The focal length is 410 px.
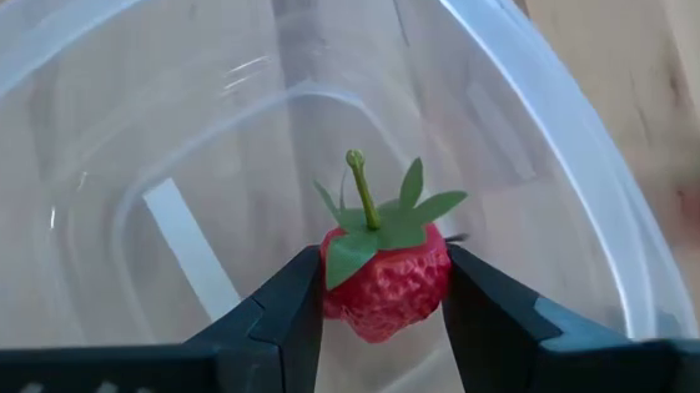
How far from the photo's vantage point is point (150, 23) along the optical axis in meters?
0.14

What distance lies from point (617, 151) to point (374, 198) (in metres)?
0.08

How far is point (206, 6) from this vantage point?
14.3 centimetres

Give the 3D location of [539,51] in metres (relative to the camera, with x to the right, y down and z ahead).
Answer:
(0.062, -0.048, 0.132)

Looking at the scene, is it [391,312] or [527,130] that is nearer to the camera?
[391,312]

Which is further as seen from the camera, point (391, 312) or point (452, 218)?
point (452, 218)

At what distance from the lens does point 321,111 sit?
0.447 feet

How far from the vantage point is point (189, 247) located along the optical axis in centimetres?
13.6

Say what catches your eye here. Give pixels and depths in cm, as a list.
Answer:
- small red strawberry (387, 282): 8.9 cm

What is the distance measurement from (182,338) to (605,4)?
178 millimetres

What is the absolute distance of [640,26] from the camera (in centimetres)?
13.0

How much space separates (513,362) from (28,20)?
0.616 feet

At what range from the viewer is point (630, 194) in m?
0.13

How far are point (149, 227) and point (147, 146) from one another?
28 mm

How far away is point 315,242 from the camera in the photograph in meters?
0.13

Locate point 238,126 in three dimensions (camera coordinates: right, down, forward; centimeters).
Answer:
(-3.8, -2.4, 13.8)

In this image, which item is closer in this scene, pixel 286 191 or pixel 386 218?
pixel 386 218

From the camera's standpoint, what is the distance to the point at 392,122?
13.4cm
